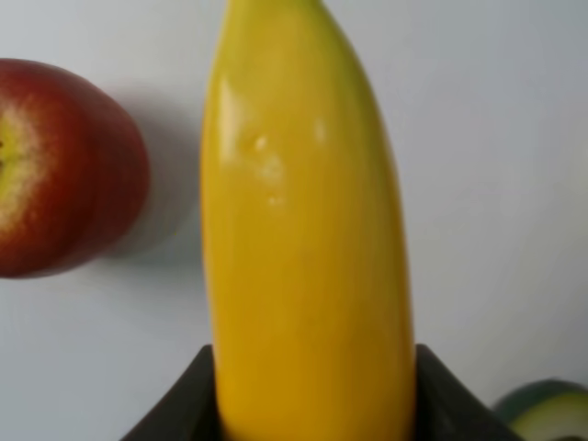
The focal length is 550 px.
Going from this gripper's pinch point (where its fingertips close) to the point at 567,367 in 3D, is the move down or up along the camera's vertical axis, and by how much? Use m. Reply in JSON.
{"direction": "down", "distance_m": 0.032}

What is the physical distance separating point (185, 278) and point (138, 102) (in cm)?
8.0

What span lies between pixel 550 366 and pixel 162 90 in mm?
191

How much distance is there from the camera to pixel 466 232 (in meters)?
0.241

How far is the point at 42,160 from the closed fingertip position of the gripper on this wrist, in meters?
0.108

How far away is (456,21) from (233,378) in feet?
0.636

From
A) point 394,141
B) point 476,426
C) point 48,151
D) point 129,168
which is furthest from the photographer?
point 394,141

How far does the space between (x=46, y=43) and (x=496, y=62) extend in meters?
0.192

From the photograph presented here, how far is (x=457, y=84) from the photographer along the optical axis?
9.19 inches

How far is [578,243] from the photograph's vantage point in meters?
0.239

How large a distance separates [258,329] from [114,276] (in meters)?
0.183

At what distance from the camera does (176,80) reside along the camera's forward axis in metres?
0.240

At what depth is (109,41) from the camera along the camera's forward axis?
240 millimetres

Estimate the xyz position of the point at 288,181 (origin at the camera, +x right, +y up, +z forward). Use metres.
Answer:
(0.000, 0.007, 0.083)

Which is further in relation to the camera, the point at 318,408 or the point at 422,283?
the point at 422,283

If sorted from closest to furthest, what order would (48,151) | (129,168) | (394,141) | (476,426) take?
(476,426) → (48,151) → (129,168) → (394,141)

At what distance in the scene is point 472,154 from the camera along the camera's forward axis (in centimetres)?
23.7

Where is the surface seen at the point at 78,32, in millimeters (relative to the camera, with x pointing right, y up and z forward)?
(-92, 83, 240)

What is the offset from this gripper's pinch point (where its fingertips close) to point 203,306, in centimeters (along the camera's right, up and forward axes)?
(-4.5, -0.7, 13.2)

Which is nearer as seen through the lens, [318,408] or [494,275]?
[318,408]

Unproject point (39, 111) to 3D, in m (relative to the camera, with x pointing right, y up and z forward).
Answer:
(-0.077, 0.035, 0.171)

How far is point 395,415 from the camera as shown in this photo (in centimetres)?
8.9

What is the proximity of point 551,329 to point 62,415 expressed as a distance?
21.5 cm

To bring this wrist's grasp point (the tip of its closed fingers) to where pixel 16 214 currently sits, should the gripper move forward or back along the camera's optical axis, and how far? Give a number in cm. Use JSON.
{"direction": "forward", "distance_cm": 5.1}

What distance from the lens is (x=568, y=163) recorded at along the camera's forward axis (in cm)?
23.5

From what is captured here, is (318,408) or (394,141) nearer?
(318,408)

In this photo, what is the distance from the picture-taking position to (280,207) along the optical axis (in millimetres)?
83
